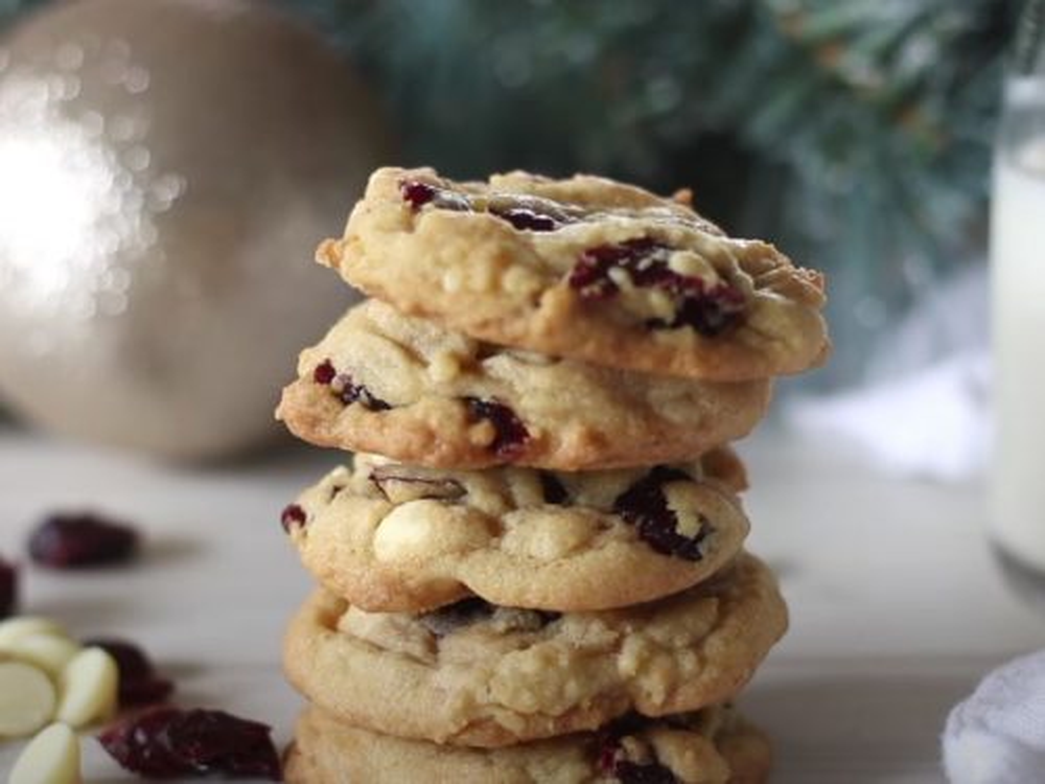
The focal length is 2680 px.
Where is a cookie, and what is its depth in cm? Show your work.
Pixel: (584, 274)
Edges: (320, 245), (822, 325)
Apparent size = sqrt((822 - 320)^2 + (325 - 245)^2) = 508 px
Actual size: about 6.1 cm
Depth = focal length * actual size / apparent size = 2680 * 6.1 / 508 = 32.2 cm
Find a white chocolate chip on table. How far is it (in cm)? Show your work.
Pixel: (88, 688)
Edges: (76, 726), (101, 649)
Apparent size = sqrt((101 - 76)^2 + (726 - 649)^2) = 81 px
Actual size: about 1.2 cm
Depth = focal length * actual size / apparent size = 2680 * 1.2 / 81 = 39.7 cm
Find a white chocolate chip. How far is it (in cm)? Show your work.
Pixel: (429, 532)
Edges: (375, 538), (485, 525)
Apparent size = sqrt((485 - 375)^2 + (538 - 525)^2) = 111 px
Actual size: about 1.4 cm
Depth = focal length * actual size / apparent size = 2680 * 1.4 / 111 = 33.8 cm
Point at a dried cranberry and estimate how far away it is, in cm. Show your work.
Pixel: (657, 277)
Edges: (577, 258), (740, 314)
Apparent size = sqrt((740 - 577)^2 + (314 - 258)^2) = 172 px
Actual size: about 2.1 cm
Depth = focal length * actual size / apparent size = 2680 * 2.1 / 172 = 32.7 cm
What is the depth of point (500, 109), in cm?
52.9
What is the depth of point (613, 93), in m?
0.52
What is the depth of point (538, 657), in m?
0.33
